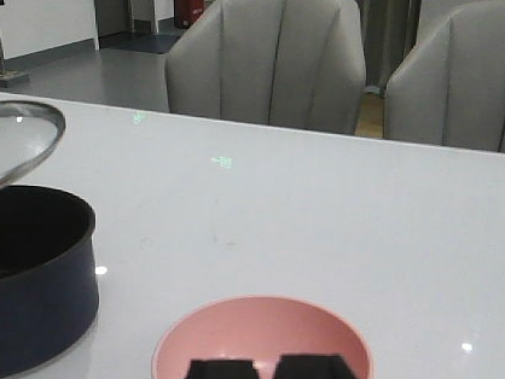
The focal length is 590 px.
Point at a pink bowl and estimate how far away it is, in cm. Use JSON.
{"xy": [260, 328], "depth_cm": 42.9}
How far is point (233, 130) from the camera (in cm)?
94.8
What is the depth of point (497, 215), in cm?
68.6
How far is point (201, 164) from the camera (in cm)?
82.0
